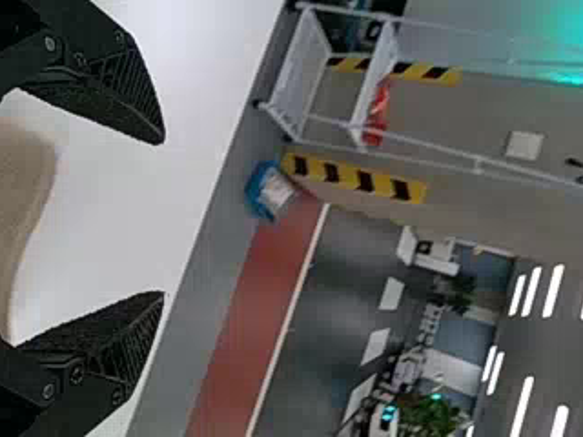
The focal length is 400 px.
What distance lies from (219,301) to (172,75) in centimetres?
184.2

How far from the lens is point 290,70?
1.909 metres

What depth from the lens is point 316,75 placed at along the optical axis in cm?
212.9

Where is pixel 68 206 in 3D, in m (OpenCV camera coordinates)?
(-0.162, -0.009, 0.294)

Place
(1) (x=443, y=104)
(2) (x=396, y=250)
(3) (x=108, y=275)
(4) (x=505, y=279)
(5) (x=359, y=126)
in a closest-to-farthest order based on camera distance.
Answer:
(3) (x=108, y=275) → (5) (x=359, y=126) → (1) (x=443, y=104) → (2) (x=396, y=250) → (4) (x=505, y=279)

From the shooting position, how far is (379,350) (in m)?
7.465

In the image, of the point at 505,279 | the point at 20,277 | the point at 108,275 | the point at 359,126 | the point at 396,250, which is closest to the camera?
the point at 20,277

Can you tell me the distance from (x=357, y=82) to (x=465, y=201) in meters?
0.860

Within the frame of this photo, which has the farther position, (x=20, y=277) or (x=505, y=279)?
(x=505, y=279)

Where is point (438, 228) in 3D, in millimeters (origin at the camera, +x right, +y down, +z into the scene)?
(887, 60, 2343)

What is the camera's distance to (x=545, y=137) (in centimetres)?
170.9

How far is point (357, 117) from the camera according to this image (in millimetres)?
1722

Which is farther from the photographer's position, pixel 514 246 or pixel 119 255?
pixel 514 246

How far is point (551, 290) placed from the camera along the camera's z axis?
728.2cm

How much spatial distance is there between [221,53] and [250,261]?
1.956m

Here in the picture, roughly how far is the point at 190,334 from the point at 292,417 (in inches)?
92.81

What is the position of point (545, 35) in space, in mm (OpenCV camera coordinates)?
(1230, -888, 1831)

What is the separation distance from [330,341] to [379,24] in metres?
3.174

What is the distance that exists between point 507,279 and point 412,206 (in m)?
12.502

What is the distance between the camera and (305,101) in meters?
2.096

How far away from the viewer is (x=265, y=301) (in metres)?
2.604

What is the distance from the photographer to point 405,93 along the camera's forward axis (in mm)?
2013

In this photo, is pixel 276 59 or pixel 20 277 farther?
pixel 276 59
